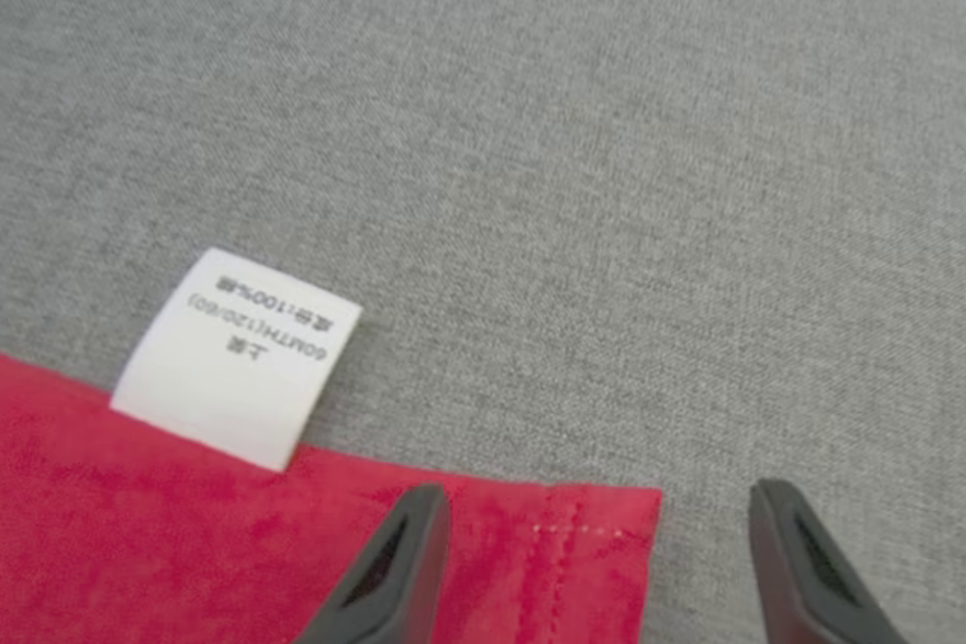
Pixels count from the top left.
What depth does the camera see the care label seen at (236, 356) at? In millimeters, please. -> 111 millimeters
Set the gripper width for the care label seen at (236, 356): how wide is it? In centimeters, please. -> 2.6 centimeters
